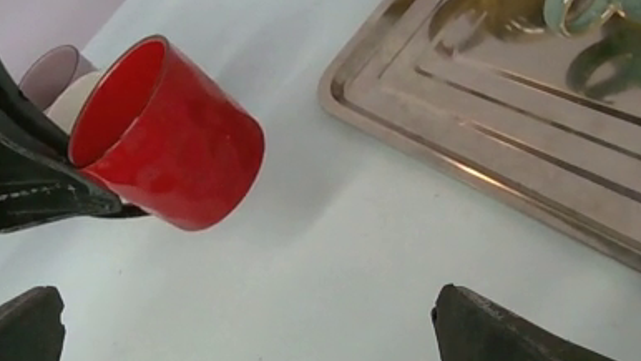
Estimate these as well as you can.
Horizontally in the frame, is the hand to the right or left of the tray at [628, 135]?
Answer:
left
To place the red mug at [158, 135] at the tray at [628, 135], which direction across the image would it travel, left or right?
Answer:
right
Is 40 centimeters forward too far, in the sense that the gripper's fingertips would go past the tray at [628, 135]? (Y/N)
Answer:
Y.
